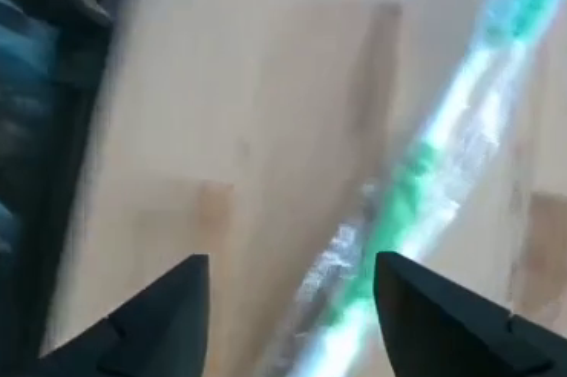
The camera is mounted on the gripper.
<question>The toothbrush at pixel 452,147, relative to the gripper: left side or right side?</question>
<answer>right</answer>
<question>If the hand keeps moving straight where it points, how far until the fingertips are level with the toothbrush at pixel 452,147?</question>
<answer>5 cm</answer>
